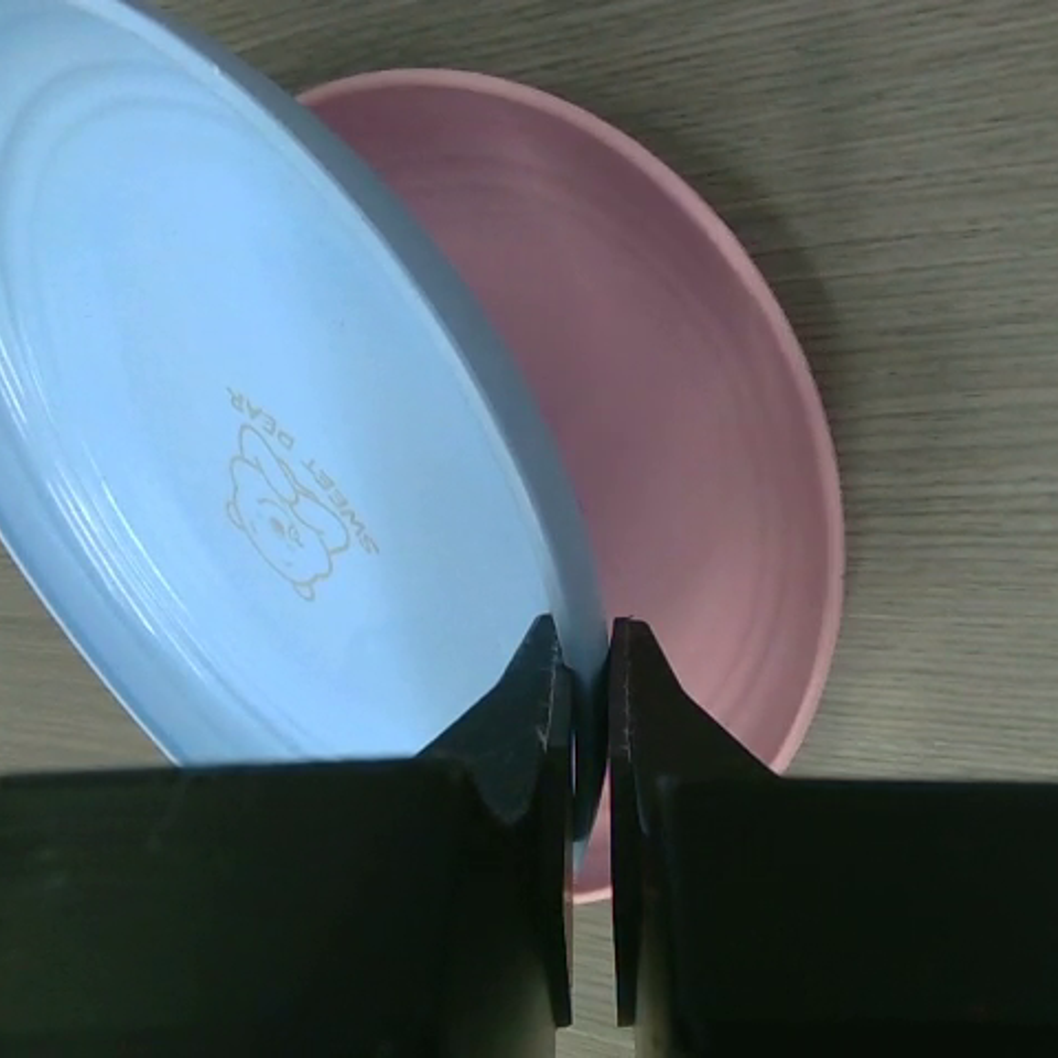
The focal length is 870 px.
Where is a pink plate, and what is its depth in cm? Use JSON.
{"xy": [662, 362], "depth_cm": 19.5}
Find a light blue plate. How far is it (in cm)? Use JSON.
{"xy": [250, 439], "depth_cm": 17.3}
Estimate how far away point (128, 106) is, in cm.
13.1
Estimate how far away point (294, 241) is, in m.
0.13
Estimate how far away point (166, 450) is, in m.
0.19
